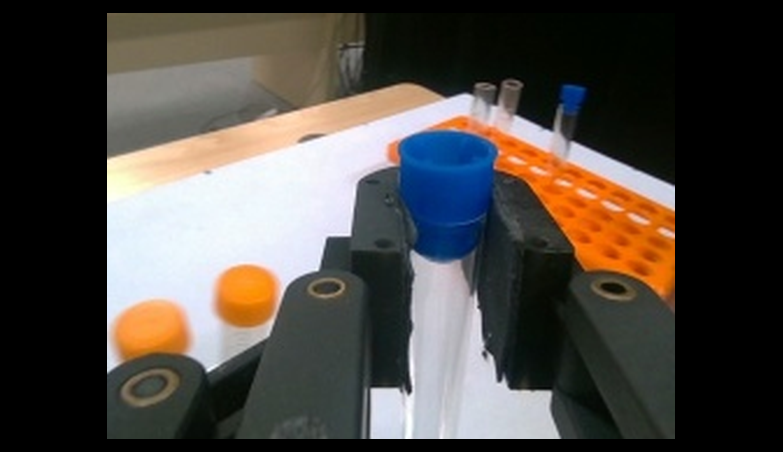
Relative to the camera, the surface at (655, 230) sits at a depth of 387 mm.
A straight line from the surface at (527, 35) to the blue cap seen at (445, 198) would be 1310 mm long.
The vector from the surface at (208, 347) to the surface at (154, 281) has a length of 70 mm.
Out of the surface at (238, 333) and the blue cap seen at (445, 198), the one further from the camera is the surface at (238, 333).
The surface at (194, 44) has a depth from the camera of 1571 mm.
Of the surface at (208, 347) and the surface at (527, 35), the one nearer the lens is the surface at (208, 347).
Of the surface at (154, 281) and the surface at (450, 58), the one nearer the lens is the surface at (154, 281).
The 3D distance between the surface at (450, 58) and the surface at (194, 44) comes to 811 mm.
